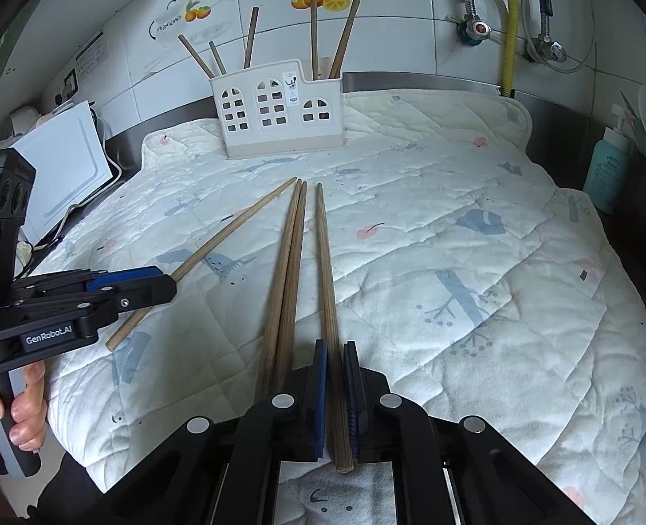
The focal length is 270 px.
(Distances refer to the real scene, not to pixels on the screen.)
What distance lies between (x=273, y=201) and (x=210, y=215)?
6.6 cm

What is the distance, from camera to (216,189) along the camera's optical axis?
12.24 inches

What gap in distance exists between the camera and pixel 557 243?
165mm

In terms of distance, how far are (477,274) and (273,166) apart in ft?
0.937

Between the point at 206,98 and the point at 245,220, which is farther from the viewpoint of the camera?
the point at 206,98

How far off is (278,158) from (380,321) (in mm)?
305

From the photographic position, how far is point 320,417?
0.224ft

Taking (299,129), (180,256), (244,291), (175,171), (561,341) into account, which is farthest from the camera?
(175,171)

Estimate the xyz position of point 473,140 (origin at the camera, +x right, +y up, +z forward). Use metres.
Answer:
(0.240, 0.202, 0.363)

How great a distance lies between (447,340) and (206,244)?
0.191m

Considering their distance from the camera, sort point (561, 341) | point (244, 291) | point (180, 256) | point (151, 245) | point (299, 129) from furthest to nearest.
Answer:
point (299, 129) > point (151, 245) > point (180, 256) > point (244, 291) > point (561, 341)

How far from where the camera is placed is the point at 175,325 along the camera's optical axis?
0.152 meters

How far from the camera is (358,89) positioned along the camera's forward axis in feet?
1.273

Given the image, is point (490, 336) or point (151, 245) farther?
point (151, 245)

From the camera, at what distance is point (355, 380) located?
8.5 centimetres

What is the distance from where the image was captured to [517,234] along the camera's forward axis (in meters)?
0.178

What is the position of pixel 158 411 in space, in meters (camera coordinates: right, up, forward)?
(-0.086, -0.075, 0.106)

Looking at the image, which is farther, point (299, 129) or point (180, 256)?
point (299, 129)

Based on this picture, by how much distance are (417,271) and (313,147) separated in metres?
0.285

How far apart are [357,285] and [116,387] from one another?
0.164 metres

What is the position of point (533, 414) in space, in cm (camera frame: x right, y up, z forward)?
(9.5, -6.7, 8.1)

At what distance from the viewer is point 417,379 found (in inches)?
4.38

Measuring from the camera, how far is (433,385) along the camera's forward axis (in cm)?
10.7
